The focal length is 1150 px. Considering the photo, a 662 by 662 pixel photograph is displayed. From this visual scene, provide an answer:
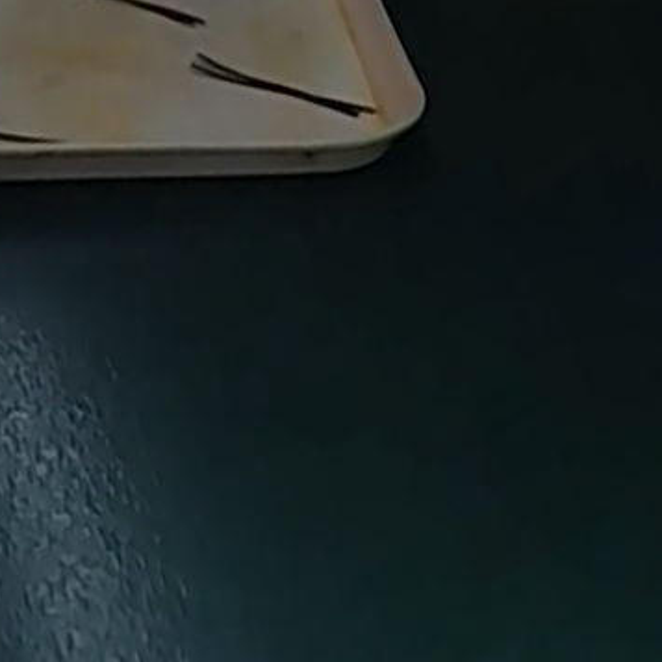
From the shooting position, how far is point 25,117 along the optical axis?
542mm

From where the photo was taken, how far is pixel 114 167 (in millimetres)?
458

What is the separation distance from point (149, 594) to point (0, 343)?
1.149 ft

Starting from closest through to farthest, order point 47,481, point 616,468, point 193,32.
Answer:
1. point 47,481
2. point 193,32
3. point 616,468

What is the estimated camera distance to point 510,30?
0.797 m

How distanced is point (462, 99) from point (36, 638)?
613 mm

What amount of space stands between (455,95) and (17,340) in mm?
368

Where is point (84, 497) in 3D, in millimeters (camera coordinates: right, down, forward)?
(-68, 46, 325)

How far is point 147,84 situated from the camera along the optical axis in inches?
21.47

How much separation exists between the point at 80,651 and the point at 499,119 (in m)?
0.631

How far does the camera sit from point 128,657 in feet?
0.933

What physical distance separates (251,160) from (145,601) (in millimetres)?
215

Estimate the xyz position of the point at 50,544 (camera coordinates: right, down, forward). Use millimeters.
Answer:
(-74, 56, 311)

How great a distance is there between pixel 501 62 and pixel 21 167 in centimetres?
45.0

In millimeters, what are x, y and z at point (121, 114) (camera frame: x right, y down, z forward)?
(-102, -105, 558)

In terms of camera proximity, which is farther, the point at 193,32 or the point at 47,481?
the point at 193,32

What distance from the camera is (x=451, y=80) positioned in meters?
0.809

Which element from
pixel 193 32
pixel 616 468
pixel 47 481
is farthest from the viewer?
pixel 616 468

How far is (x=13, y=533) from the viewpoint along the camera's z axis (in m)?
0.313

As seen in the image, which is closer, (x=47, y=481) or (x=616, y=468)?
(x=47, y=481)

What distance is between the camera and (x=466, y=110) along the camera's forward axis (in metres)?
0.839

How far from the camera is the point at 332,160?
463mm
